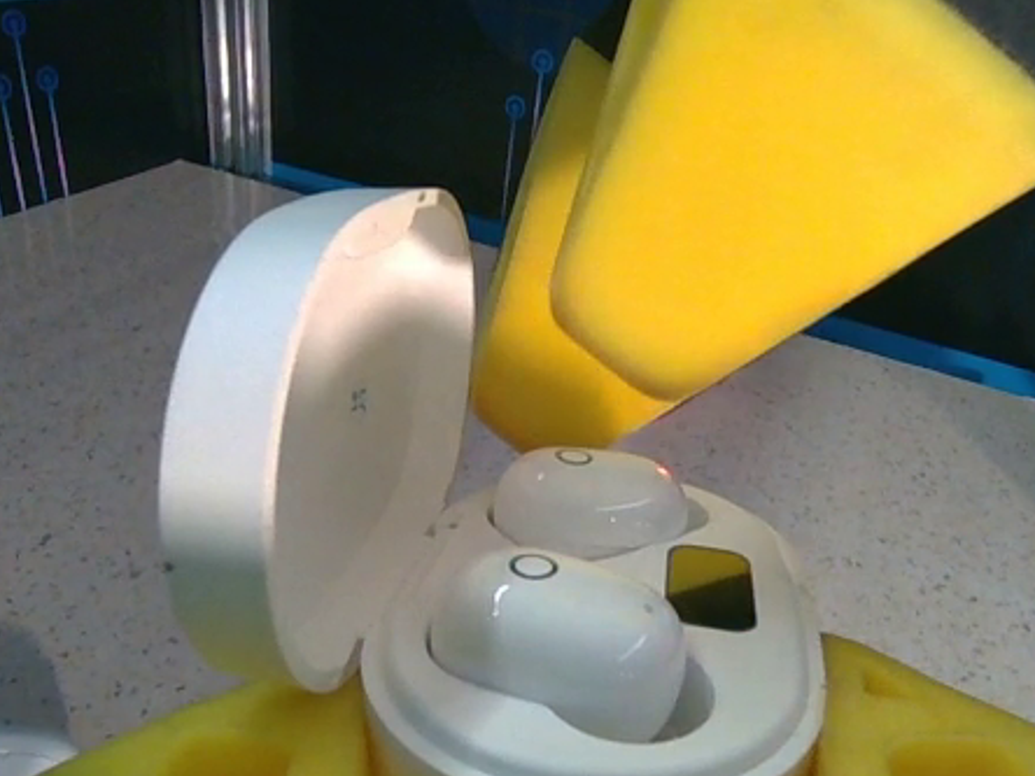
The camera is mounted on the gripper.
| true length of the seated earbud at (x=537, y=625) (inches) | 0.8 |
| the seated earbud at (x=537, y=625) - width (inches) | 0.5 |
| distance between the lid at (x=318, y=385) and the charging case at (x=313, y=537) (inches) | 0.5 |
